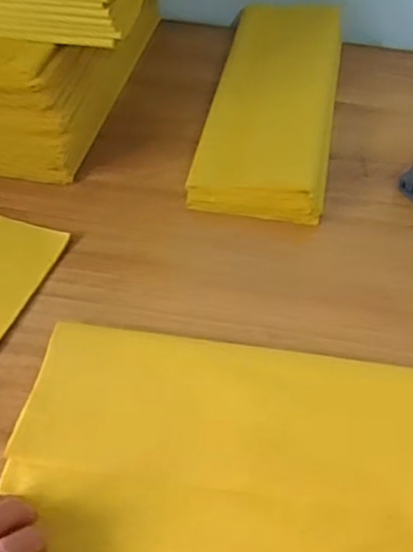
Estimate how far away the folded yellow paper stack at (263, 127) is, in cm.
64.6
